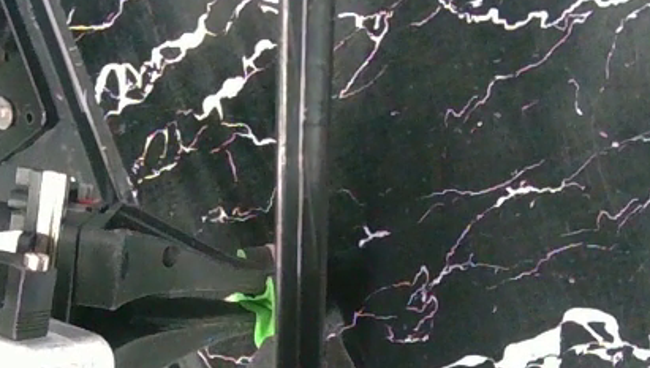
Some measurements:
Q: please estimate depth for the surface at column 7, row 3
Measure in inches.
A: 16.2 in.
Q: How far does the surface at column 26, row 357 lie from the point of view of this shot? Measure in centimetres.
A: 13.2 cm.
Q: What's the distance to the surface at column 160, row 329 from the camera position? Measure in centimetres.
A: 23.4 cm.
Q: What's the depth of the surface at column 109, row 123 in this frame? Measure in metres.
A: 0.388 m.
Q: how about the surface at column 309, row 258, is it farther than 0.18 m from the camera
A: No.
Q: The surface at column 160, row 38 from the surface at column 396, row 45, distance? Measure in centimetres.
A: 13.4 cm.
